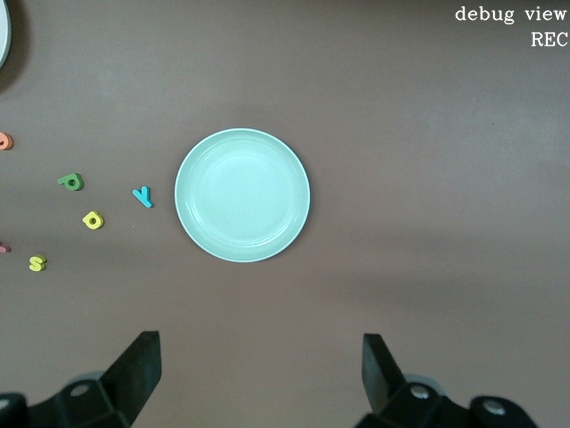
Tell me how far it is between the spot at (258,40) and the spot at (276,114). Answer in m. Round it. 0.11 meters
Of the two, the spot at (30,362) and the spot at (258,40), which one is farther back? The spot at (30,362)
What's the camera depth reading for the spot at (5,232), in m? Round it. 0.55 meters
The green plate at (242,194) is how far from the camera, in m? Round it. 0.53 meters
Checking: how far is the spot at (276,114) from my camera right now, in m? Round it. 0.51 meters
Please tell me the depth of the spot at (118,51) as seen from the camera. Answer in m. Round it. 0.49 meters
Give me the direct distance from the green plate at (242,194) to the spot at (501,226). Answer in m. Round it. 0.41 meters
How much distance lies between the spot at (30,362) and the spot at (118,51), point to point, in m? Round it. 0.54 meters
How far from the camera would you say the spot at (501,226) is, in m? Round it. 0.54 meters
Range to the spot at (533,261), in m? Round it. 0.55 meters
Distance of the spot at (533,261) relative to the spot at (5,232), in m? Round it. 0.85 meters
